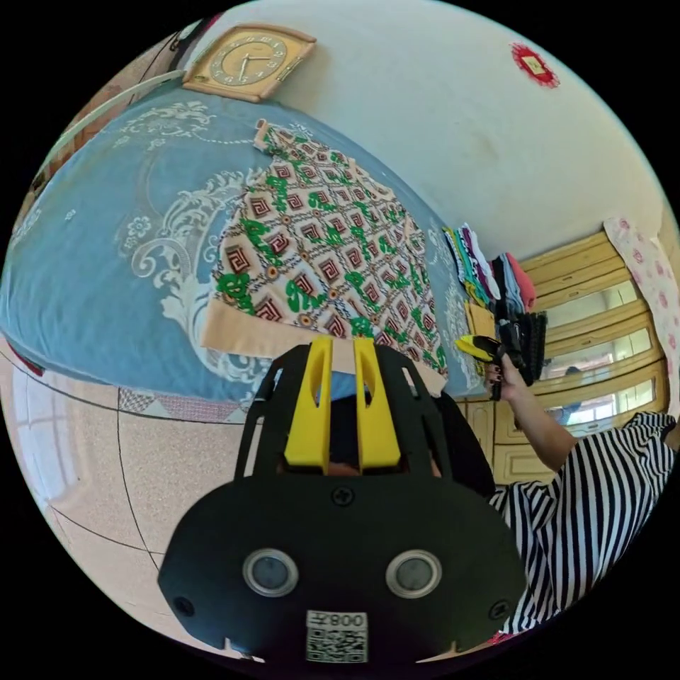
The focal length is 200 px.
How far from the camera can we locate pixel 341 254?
360mm

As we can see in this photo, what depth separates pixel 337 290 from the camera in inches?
13.11

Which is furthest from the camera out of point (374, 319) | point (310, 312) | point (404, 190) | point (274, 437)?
point (404, 190)

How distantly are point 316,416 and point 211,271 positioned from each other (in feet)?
0.789

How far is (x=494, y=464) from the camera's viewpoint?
1277 millimetres

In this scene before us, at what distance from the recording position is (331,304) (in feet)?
1.038

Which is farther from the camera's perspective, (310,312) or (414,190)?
(414,190)

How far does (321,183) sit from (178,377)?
0.483 metres

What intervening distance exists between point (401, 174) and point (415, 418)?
1.079 m

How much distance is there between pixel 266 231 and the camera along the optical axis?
0.887ft

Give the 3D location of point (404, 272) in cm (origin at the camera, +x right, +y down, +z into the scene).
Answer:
(16.3, -19.3, 49.7)

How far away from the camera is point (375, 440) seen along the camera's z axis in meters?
0.067

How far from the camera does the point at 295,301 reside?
0.907ft

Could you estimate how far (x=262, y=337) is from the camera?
0.236 metres

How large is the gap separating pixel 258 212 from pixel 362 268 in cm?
22.4

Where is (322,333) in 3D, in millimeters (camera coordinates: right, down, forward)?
(-30, -17, 291)

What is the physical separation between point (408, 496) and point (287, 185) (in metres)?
0.472

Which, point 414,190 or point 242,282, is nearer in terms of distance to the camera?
point 242,282

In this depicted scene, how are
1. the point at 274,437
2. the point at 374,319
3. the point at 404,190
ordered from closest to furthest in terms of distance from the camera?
the point at 274,437 < the point at 374,319 < the point at 404,190

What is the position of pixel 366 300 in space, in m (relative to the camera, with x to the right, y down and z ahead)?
(0.045, -0.084, 0.372)

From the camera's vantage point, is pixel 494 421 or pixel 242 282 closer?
pixel 242 282

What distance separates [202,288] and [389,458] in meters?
0.258

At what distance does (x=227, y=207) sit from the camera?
236 mm
